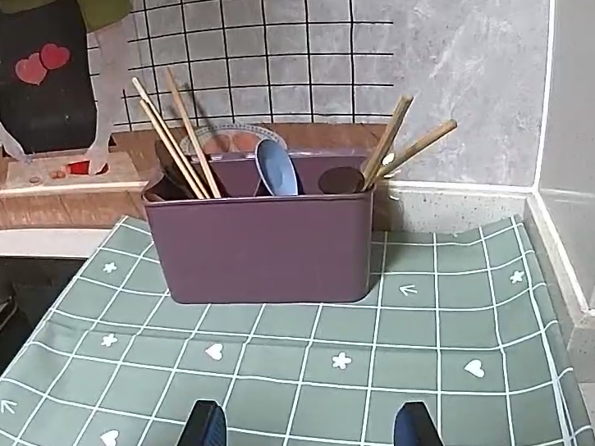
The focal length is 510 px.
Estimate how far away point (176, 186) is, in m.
0.439
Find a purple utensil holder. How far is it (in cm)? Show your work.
Location: (245, 247)
Opposite edges: (151, 229), (370, 226)
Apparent size = sqrt((370 - 151)**2 + (229 - 226)**2) = 219 px
Physical size ~ 18.1 cm
Distance = focal length * physical size / apparent size = 510 * 18.1 / 219 = 42.2 cm
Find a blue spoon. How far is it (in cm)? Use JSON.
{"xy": [272, 157], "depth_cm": 43.2}
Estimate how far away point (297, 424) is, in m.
0.333
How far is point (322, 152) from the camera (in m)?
0.442
